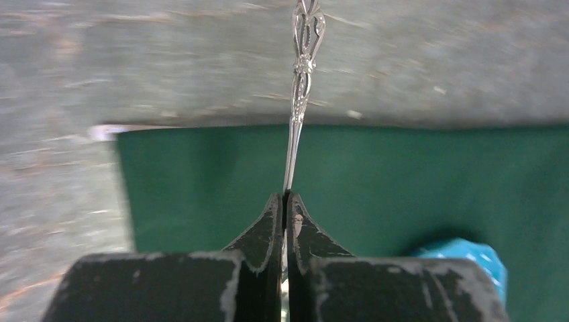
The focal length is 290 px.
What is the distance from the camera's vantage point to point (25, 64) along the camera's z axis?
0.603ft

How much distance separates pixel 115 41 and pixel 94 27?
0.01 m

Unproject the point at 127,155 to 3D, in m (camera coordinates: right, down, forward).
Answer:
(-0.108, -0.004, 0.193)

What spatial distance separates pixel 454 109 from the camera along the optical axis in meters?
0.30

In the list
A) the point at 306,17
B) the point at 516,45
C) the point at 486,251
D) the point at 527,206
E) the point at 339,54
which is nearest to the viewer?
the point at 306,17

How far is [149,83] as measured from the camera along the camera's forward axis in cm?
20.8

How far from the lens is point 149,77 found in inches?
8.15

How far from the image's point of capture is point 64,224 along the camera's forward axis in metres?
0.21

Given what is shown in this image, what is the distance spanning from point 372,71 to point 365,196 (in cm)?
11.7

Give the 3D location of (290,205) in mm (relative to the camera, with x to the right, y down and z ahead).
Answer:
(1, 18, 121)

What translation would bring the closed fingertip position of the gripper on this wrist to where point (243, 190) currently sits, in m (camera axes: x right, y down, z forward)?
(-0.035, 0.005, 0.090)

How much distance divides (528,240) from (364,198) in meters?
0.28

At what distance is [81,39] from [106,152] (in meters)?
0.08

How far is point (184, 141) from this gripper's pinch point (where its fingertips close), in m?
0.10

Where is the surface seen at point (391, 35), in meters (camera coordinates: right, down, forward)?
(0.091, -0.112, 0.256)

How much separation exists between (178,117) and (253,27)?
8.9 centimetres

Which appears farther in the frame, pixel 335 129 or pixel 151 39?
pixel 335 129

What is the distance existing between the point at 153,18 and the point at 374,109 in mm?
193

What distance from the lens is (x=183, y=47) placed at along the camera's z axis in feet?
0.69

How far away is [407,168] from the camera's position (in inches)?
11.28

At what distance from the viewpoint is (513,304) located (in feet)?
1.38

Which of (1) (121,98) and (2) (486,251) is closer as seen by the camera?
(1) (121,98)

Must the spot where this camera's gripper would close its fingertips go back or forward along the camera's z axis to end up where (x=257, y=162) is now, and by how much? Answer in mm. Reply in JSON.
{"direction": "forward", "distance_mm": 82}

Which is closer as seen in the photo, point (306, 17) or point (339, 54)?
point (306, 17)

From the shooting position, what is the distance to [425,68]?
27.6 cm

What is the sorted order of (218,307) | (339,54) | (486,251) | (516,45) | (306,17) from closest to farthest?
(218,307)
(306,17)
(339,54)
(516,45)
(486,251)

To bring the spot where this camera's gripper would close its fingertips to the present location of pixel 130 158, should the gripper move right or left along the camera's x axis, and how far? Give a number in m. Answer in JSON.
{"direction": "left", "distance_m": 0.105}
